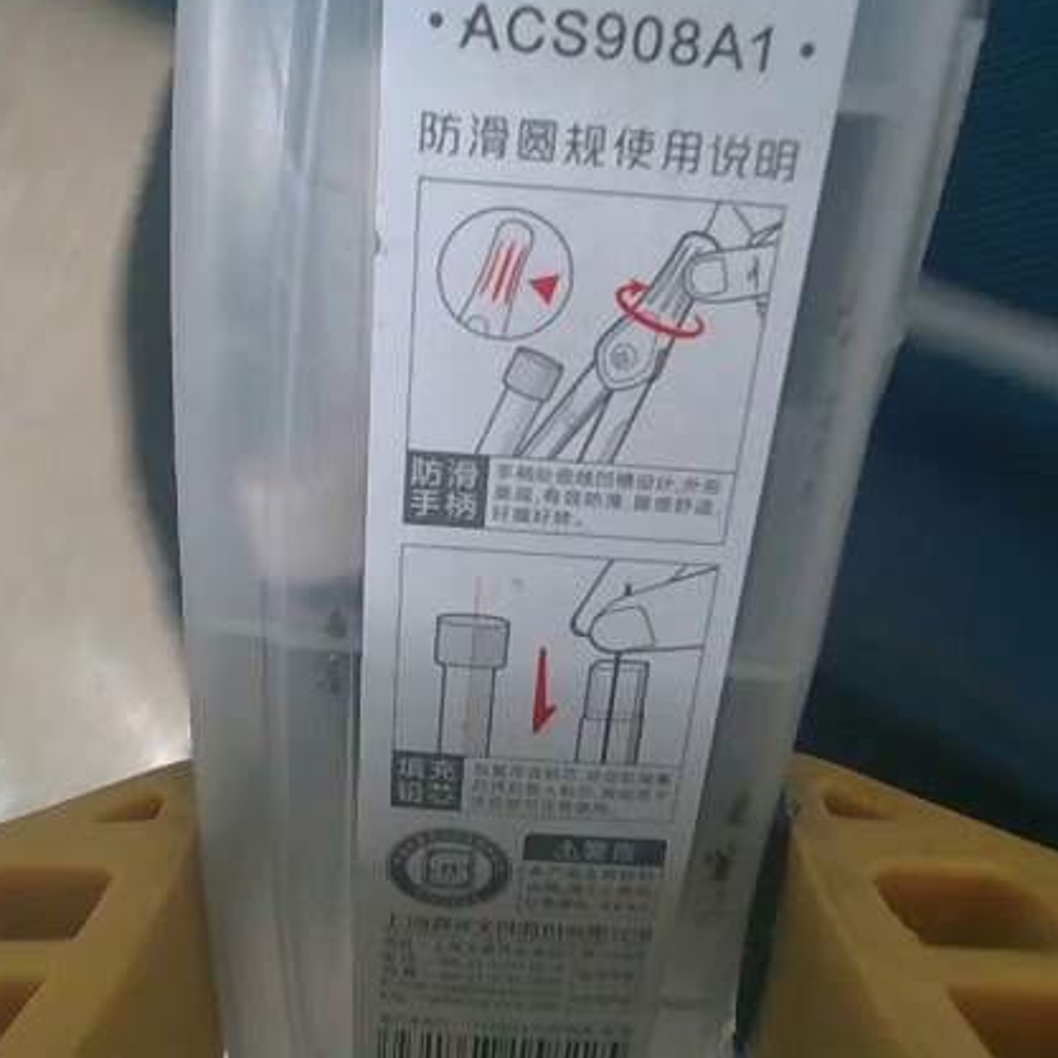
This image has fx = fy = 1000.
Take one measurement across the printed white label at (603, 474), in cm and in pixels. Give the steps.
True size: about 2.5 cm
Edges: (371, 455), (760, 488)
Size in pixels = sqrt((760 - 371)^2 + (488 - 455)^2) = 390 px
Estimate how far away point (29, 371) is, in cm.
26.7
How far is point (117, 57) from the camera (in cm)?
27.7
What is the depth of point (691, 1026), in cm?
7.9
